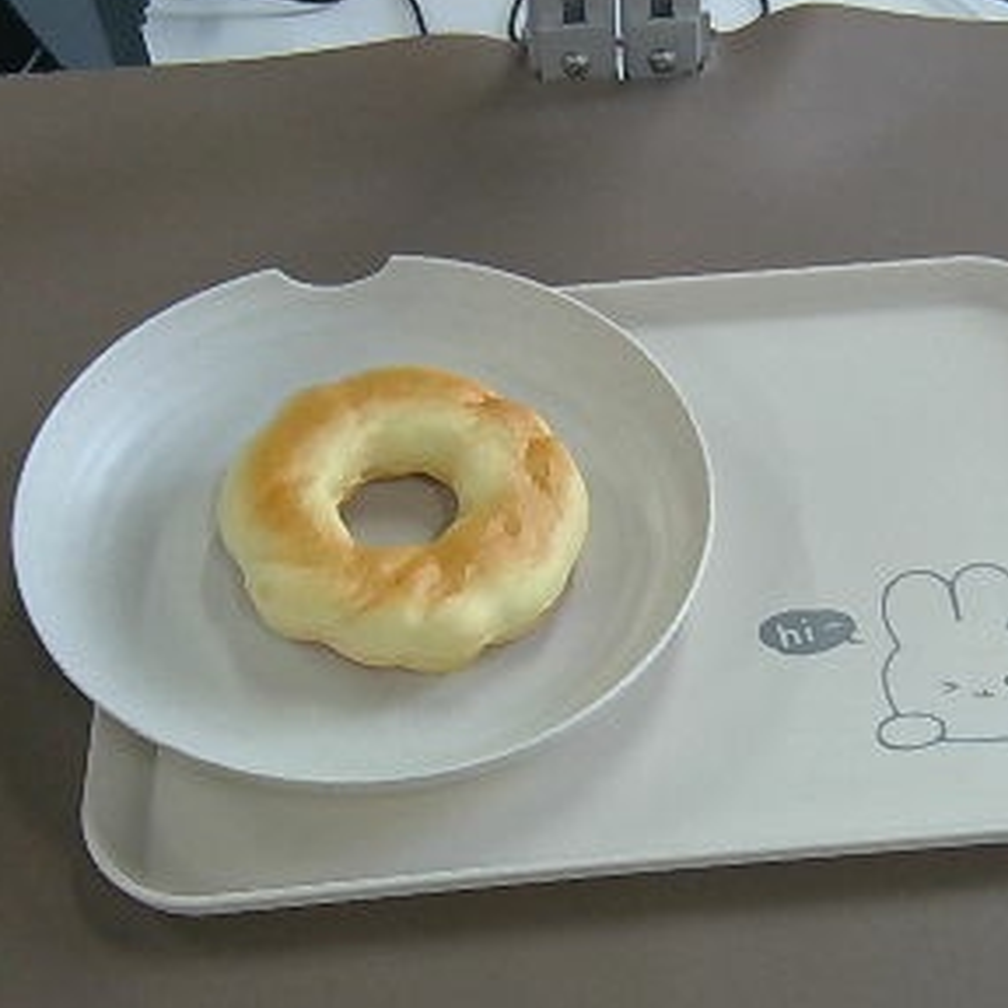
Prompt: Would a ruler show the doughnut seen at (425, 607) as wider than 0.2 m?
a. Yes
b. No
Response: b

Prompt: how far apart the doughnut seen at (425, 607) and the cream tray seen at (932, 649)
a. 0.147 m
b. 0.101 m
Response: a

